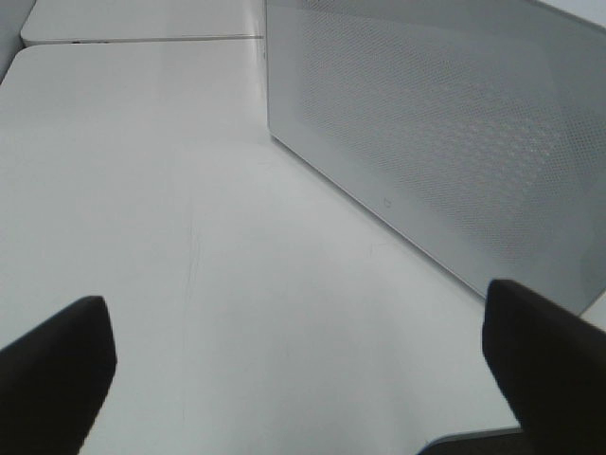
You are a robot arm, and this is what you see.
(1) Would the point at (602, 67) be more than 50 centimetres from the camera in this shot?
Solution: No.
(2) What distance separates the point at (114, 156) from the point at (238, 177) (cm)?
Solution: 14.5 centimetres.
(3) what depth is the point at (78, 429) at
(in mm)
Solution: 103 millimetres.
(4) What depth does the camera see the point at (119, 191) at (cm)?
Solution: 49.7 centimetres.
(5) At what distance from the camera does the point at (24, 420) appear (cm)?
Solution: 8.4 centimetres.
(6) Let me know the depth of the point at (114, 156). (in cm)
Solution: 53.1 centimetres.
